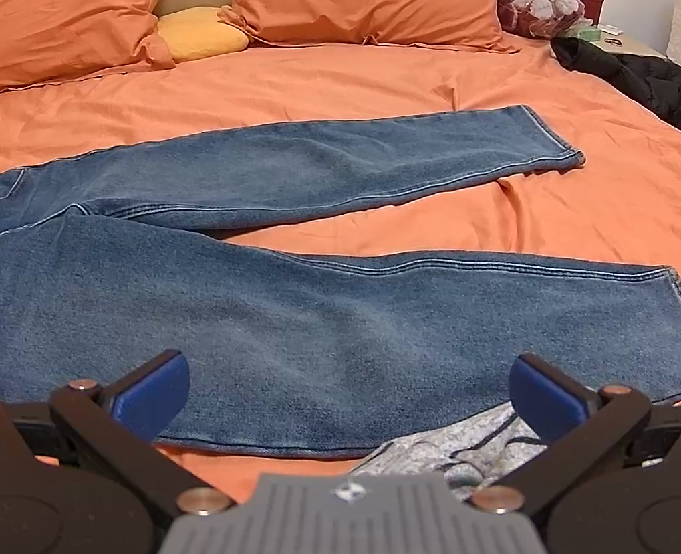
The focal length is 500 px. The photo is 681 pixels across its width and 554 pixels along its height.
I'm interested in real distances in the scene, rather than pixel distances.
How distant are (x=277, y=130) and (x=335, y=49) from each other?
1.363 ft

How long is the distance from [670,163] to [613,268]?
33.4cm

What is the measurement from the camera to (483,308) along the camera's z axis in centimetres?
42.6

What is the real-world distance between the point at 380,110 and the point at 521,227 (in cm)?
33.5

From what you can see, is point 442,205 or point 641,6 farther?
point 641,6

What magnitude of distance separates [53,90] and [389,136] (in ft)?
2.500

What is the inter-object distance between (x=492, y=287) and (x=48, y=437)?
1.367ft

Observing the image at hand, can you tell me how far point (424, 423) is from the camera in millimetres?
341

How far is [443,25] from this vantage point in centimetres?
102.1

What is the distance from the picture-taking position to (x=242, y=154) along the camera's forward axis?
0.646 m

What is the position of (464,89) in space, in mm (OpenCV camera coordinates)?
(217, -327, 810)

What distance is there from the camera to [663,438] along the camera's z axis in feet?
0.247

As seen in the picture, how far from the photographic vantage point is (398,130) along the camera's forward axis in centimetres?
69.4

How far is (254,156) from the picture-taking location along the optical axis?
2.117 ft

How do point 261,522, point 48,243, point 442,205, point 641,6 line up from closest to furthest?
1. point 261,522
2. point 48,243
3. point 442,205
4. point 641,6

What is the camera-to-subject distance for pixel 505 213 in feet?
1.810

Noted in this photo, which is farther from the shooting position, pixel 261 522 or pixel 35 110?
pixel 35 110

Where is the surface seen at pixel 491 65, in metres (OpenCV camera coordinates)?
(0.318, -0.443, 0.944)

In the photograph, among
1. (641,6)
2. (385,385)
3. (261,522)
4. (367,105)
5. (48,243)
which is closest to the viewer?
(261,522)

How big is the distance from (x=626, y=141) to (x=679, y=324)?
0.423 m

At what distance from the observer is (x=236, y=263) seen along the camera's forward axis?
0.471m

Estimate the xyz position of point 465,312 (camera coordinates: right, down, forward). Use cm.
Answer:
(10.9, 3.1, 42.3)
